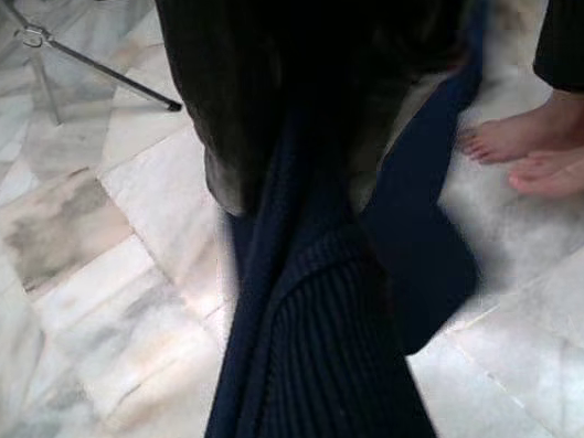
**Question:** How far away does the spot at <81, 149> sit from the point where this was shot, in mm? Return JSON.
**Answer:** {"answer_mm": 1156}

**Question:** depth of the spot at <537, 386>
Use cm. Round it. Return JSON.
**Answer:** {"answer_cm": 67}

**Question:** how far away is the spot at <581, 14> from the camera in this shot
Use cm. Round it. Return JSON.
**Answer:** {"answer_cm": 54}

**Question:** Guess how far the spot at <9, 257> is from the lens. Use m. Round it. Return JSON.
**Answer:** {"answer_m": 1.05}

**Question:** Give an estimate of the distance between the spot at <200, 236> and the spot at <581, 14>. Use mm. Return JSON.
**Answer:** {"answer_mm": 731}

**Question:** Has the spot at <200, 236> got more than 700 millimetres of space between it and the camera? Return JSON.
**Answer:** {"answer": true}

